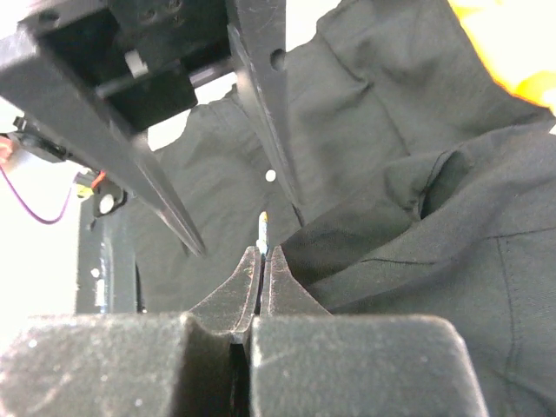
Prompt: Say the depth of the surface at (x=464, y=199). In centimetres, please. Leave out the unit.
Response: 15.6

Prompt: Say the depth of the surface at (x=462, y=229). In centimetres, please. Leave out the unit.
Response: 15.1

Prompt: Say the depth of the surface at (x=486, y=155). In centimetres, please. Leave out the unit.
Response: 17.2

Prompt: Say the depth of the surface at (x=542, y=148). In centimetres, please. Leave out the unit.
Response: 15.0

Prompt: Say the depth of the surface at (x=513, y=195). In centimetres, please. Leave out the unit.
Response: 15.9

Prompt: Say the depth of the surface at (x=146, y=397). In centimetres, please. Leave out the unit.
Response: 3.0

